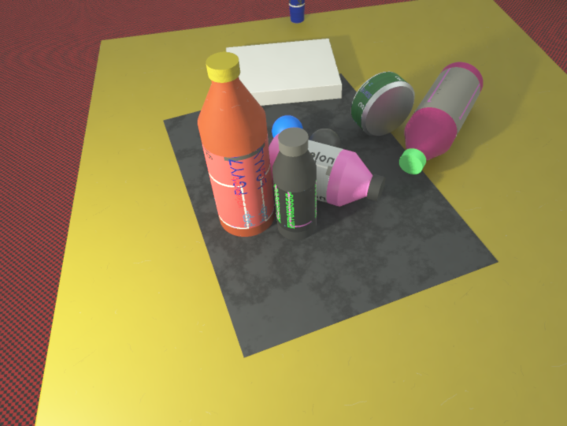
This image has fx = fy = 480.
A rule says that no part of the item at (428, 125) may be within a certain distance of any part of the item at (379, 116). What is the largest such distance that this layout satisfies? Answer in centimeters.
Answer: 0.7 cm.
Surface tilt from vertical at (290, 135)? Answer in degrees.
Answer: 90 deg.
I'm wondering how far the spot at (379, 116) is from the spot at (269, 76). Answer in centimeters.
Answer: 19.8 cm.
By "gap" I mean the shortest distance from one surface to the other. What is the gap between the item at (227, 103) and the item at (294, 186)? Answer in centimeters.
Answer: 0.6 cm.
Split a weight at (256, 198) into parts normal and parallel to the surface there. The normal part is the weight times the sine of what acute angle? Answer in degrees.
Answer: 0 deg.
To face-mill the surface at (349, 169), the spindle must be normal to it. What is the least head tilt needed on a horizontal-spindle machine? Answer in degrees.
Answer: 50 deg.
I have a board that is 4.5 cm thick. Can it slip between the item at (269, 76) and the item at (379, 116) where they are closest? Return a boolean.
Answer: True
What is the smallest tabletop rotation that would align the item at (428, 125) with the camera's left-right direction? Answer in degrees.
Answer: 59 deg.
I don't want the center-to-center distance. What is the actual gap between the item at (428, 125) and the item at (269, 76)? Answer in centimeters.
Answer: 12.4 cm.
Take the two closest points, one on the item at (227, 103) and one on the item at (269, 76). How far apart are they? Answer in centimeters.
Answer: 18.5 cm.
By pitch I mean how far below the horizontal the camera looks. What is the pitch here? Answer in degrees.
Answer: 49 deg.
